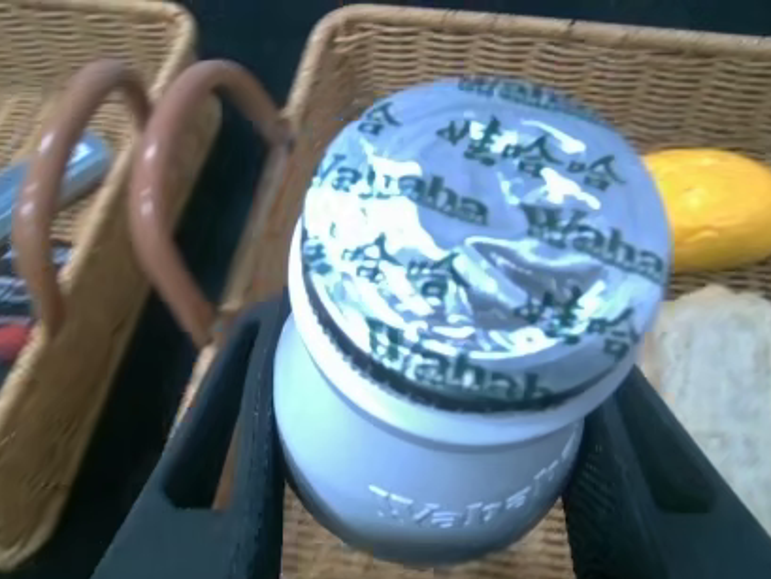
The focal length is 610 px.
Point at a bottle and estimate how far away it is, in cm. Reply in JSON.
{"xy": [479, 248], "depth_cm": 6.0}
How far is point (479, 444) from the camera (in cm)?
6.3
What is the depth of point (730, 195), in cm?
27.4
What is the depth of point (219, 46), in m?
0.40
